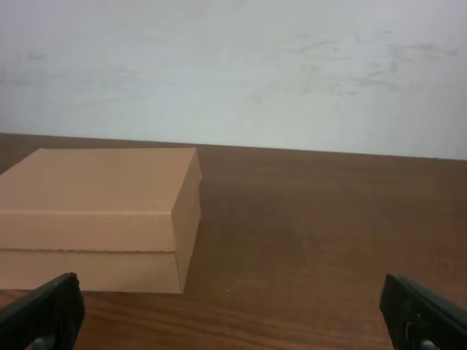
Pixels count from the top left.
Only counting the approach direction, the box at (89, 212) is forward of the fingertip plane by 154 mm.
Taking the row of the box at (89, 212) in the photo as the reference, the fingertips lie below it.
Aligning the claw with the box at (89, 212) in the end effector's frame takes 123 mm to the left and 68 mm down.
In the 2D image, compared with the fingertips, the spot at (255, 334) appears lower.
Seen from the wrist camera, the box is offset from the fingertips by 123 mm to the left.
